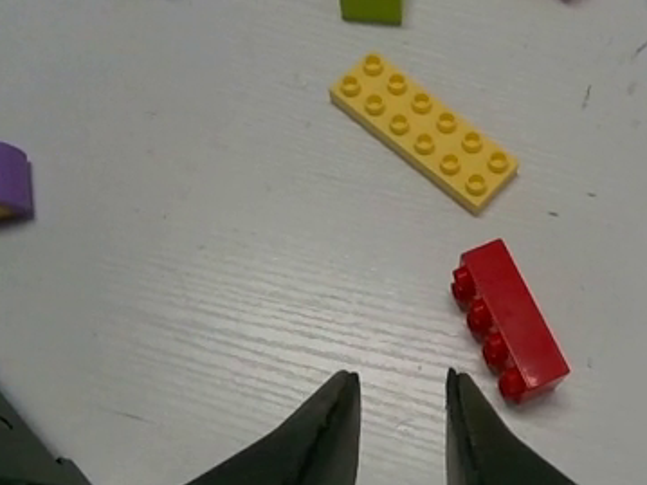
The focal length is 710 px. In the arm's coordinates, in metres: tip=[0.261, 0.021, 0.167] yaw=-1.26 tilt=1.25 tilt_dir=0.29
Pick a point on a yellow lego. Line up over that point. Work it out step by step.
Yellow lego: pixel (437, 141)
Spot straight below the gripper: (402, 480)
Offset right in the image ≈ 0.013 m
Offset up in the image ≈ 0.156 m
Image right, in the arm's axes = (cos(yaw), sin(yaw)) = (cos(-1.26), sin(-1.26)) = (0.306, -0.952)
Image up, in the arm's axes = (-sin(yaw), cos(yaw)) = (0.952, 0.306)
Move = offset right × image right + offset up × image up = 0.013 × (0.306, -0.952) + 0.156 × (0.952, 0.306) = (0.152, 0.035) m
Target = tip + move = (0.261, 0.021) + (0.152, 0.035) = (0.413, 0.056) m
Length of the move = √(0.152² + 0.035²) = 0.156 m
Lined up before the move (within 0.02 m)? 0.156 ≥ 0.02, so no
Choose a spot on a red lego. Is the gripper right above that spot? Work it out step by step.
Red lego: pixel (521, 352)
Spot straight below the gripper: (402, 480)
Offset right in the image ≈ 0.048 m
Offset up in the image ≈ 0.047 m
Image right, in the arm's axes = (cos(yaw), sin(yaw)) = (cos(-1.26), sin(-1.26)) = (0.306, -0.952)
Image up, in the arm's axes = (-sin(yaw), cos(yaw)) = (0.952, 0.306)
Move = offset right × image right + offset up × image up = 0.048 × (0.306, -0.952) + 0.047 × (0.952, 0.306) = (0.059, -0.031) m
Target = tip + move = (0.261, 0.021) + (0.059, -0.031) = (0.320, -0.010) m
Length of the move = √(0.059² + (-0.031)²) = 0.067 m
Lined up (within 0.02 m)? 0.067 ≥ 0.02, so no
